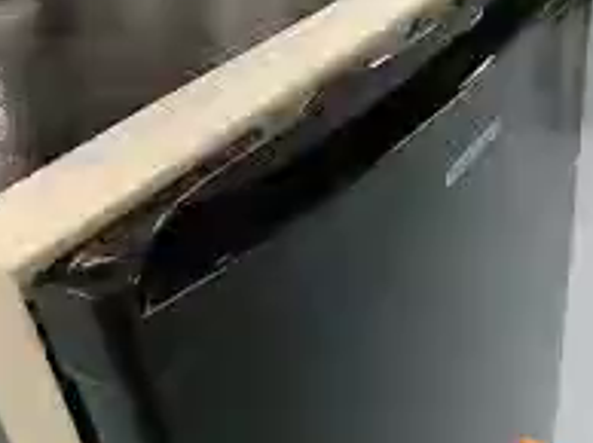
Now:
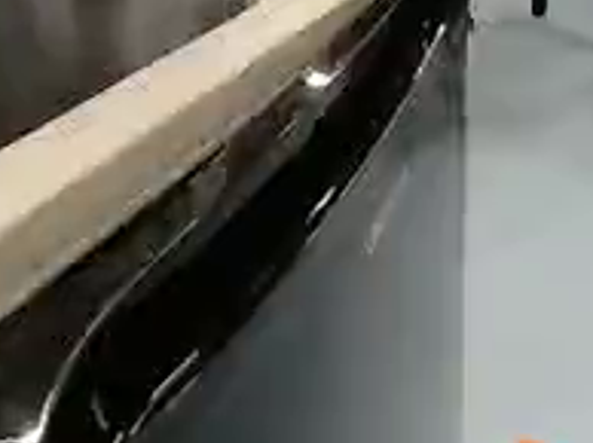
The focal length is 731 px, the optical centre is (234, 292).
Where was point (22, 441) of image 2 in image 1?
moved
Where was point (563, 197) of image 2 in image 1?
out of view
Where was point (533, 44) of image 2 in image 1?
out of view
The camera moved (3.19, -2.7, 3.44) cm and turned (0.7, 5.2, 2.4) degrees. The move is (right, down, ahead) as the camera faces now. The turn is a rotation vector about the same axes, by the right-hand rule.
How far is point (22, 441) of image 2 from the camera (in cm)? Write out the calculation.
Match in image 1: it moved, so can't triangulate
Depth: about 16.1 cm
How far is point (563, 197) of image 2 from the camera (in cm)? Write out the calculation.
Match in image 1: out of view, so can't triangulate
Depth: about 175.7 cm
